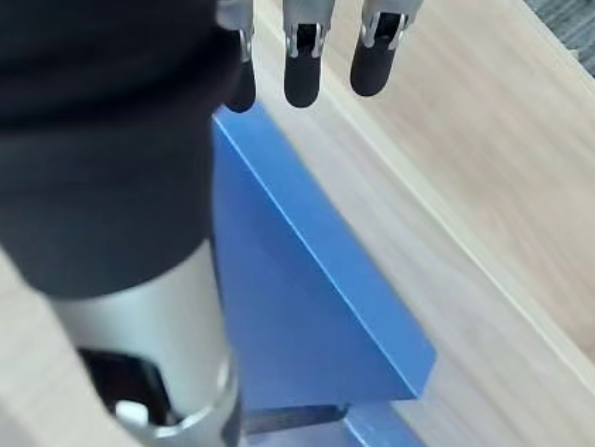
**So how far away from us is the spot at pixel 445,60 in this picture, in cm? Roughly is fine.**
The depth is 55 centimeters.

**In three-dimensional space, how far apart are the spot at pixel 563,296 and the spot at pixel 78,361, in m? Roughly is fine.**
Looks like 0.62 meters.

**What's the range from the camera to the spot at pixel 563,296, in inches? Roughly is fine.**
About 25 inches from the camera.

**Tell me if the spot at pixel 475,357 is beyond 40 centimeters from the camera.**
nope

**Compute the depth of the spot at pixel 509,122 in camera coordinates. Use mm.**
Its depth is about 554 millimeters.

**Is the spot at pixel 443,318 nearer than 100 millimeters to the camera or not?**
nope

